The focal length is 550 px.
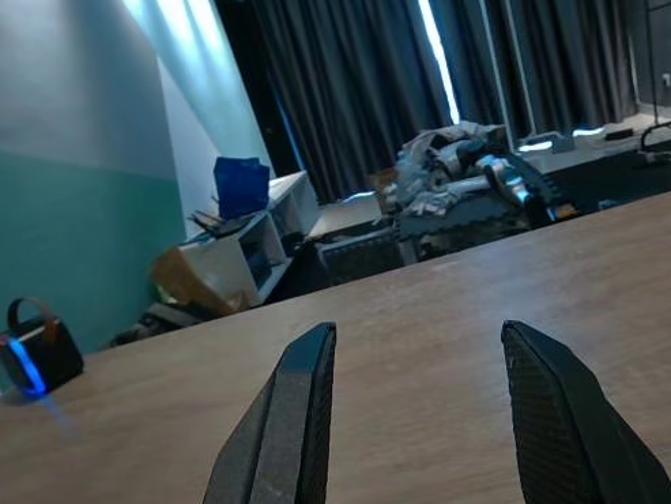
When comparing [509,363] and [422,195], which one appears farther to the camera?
[422,195]

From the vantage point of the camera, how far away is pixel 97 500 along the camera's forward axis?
16.79 inches

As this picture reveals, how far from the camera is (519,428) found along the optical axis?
0.315 feet

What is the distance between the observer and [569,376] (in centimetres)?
8.0

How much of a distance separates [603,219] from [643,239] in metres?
0.080

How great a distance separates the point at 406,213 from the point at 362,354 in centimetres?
138.5

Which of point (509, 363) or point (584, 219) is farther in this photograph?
point (584, 219)

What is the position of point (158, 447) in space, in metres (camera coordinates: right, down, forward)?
(-0.151, 0.168, 0.470)

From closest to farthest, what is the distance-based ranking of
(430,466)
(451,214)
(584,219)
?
(430,466)
(584,219)
(451,214)

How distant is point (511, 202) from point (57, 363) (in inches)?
53.42

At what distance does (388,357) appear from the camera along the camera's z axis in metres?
0.485

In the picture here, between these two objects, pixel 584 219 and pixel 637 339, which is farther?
pixel 584 219

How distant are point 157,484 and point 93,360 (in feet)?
1.286

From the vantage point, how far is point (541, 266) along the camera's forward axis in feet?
1.810

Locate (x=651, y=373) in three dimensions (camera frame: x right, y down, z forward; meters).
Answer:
(0.206, 0.080, 0.344)

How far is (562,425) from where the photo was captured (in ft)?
0.244

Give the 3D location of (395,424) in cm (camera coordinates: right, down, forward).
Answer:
(4.3, 12.5, 38.8)

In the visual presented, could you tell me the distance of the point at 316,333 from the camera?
3.89 inches

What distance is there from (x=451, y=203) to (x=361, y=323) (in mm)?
1298

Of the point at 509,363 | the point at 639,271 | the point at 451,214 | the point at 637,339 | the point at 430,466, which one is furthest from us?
the point at 451,214

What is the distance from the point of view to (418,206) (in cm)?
182.5

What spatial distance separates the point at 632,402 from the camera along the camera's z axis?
32.5cm
